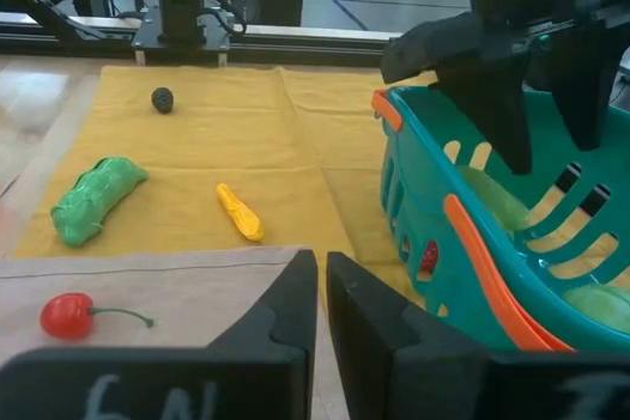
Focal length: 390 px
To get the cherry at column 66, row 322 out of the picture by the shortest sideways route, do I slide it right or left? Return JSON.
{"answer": "left"}
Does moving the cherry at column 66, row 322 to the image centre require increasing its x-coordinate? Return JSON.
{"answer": "yes"}
